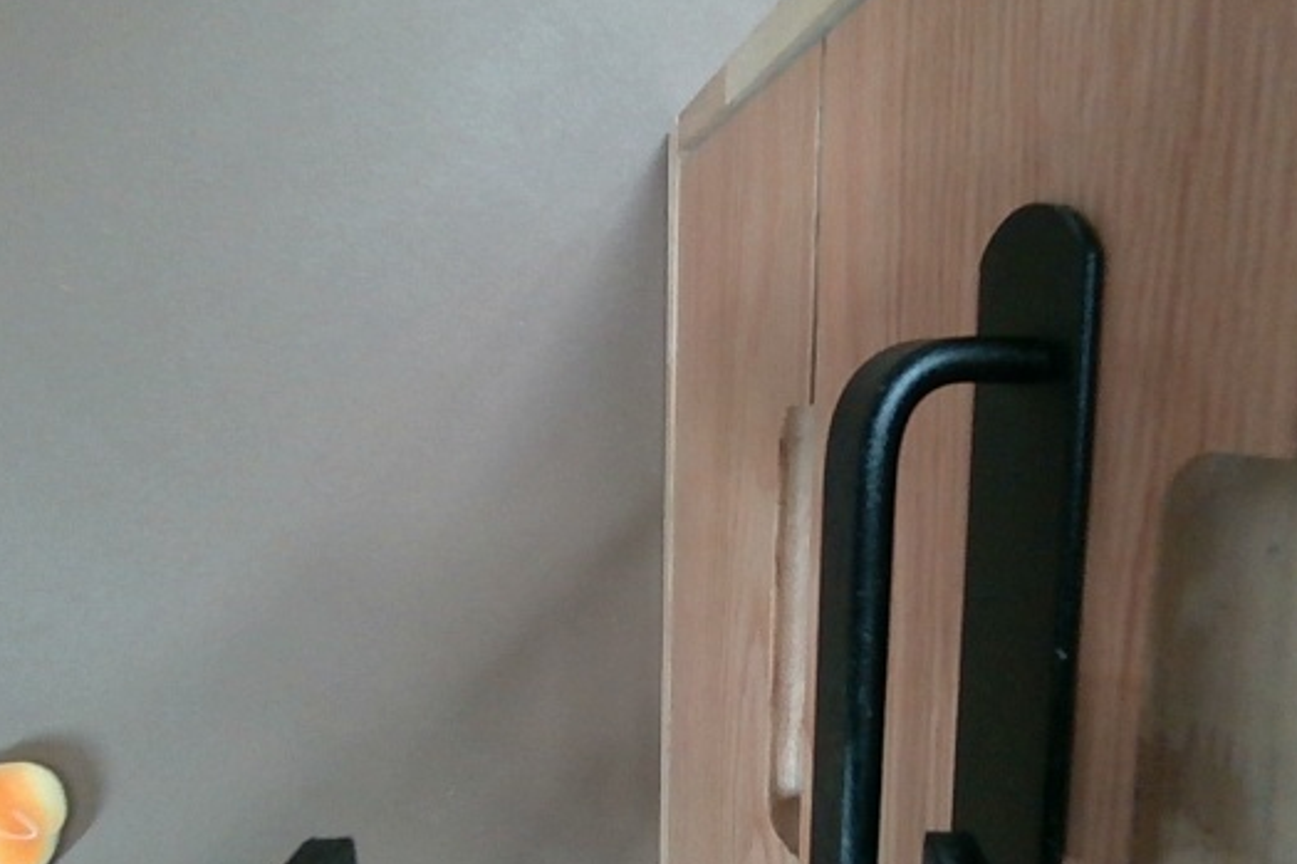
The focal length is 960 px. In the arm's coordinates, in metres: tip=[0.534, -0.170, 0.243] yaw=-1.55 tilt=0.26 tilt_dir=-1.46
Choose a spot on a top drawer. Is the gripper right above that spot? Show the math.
Top drawer: at (1169, 159)
Where the gripper would land: (522, 553)
Offset right in the image ~ 0.060 m
Offset up in the image ~ 0.099 m
Image right, in the arm's axes = (cos(yaw), sin(yaw)) = (cos(-1.55), sin(-1.55)) = (0.021, -1.000)
Image up, in the arm's axes = (-sin(yaw), cos(yaw)) = (1.000, 0.021)
Move = offset right * image right + offset up * image up = 0.060 * (0.021, -1.000) + 0.099 * (1.000, 0.021) = (0.100, -0.058) m
Target = tip + move = (0.534, -0.170) + (0.100, -0.058) = (0.634, -0.228) m
Length of the move = sqrt(0.100**2 + (-0.058)**2) = 0.116 m
Lined up (within 0.02 m)? 0.116 >= 0.02, so no
